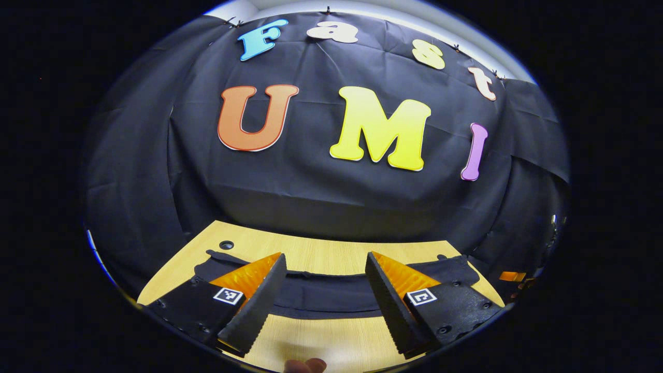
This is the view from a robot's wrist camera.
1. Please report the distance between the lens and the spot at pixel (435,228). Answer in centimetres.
Roughly 62.6 centimetres.
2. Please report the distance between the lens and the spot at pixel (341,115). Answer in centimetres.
Roughly 49.8 centimetres.
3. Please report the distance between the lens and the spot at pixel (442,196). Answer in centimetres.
Roughly 57.2 centimetres.
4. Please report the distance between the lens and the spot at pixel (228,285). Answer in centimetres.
Roughly 7.4 centimetres.
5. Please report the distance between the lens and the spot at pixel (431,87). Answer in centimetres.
Roughly 45.8 centimetres.
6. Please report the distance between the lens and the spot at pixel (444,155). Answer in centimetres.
Roughly 52.8 centimetres.
